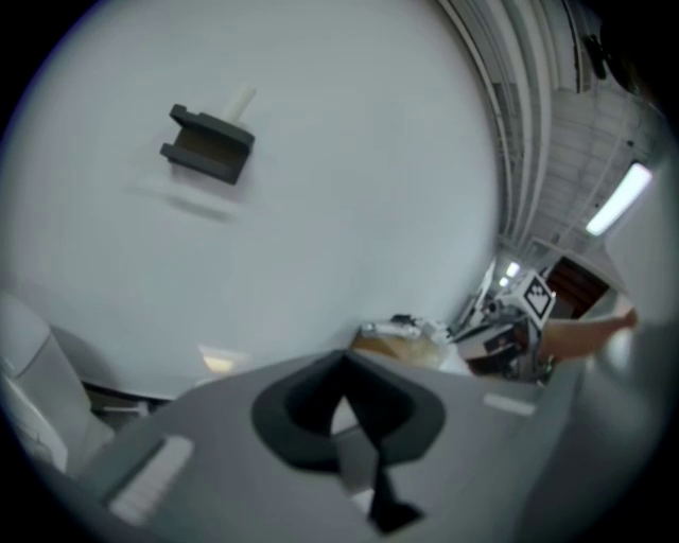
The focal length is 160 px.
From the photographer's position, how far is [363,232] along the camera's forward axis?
0.565 metres

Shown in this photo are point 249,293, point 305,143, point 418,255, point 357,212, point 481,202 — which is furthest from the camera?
point 481,202

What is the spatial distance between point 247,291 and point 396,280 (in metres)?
0.699

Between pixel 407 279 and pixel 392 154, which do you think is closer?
pixel 392 154

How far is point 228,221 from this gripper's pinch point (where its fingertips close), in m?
0.397

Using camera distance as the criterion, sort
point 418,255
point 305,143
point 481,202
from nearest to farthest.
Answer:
point 305,143, point 418,255, point 481,202

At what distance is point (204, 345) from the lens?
16.37 inches

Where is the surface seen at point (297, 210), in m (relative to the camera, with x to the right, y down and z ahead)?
(-0.116, -0.170, 0.410)

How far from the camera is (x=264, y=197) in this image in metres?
0.351

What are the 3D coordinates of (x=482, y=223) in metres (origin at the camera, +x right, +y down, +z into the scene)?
(1.539, -0.540, 1.356)

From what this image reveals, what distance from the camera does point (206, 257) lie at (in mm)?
333

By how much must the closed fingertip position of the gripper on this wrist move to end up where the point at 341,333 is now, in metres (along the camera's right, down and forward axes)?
(-0.004, 0.258, 0.676)

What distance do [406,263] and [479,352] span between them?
2.262 ft

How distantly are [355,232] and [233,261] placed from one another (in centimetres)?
39.3

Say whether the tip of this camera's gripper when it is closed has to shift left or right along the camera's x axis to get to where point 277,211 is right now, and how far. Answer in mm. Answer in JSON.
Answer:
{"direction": "left", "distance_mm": 171}

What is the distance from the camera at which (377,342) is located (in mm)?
746

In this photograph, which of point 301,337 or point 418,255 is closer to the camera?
point 301,337

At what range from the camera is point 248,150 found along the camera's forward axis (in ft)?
0.802

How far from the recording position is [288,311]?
54.6 centimetres

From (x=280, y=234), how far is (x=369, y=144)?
0.390 meters

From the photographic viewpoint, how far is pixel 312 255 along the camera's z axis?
49.9 cm

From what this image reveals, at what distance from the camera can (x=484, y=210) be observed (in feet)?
4.116

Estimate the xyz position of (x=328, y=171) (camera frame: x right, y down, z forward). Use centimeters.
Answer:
(-3.3, -28.3, 39.9)

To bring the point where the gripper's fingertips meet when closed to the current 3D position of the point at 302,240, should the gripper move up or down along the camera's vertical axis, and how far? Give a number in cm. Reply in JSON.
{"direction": "up", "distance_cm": 15.0}

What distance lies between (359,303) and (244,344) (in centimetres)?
51.3

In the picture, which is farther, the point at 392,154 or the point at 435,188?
the point at 435,188

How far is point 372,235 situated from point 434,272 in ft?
2.489
